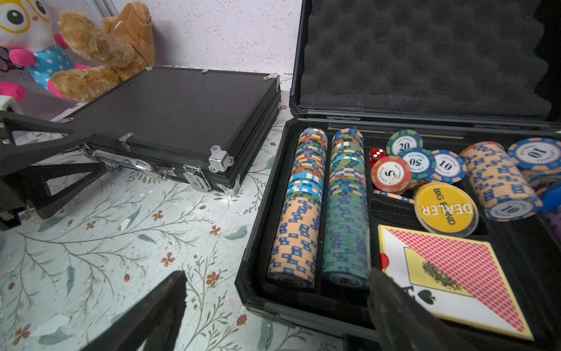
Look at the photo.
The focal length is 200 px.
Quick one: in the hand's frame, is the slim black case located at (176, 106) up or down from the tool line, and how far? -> 3.7 centimetres up
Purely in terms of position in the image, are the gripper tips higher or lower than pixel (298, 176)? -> Lower
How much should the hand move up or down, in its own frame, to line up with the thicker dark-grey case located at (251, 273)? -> 5.0 centimetres down
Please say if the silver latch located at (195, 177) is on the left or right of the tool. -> Left
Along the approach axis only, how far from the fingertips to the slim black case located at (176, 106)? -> 25.1 centimetres
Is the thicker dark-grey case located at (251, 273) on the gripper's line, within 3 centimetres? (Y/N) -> N
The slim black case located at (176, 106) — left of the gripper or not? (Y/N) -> Y
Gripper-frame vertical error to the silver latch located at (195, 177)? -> 2.8 centimetres down
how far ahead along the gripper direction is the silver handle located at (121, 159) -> 18.9 centimetres
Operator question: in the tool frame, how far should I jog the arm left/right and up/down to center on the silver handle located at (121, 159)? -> 22.2 centimetres left / 2.1 centimetres down
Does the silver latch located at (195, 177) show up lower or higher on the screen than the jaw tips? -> Higher
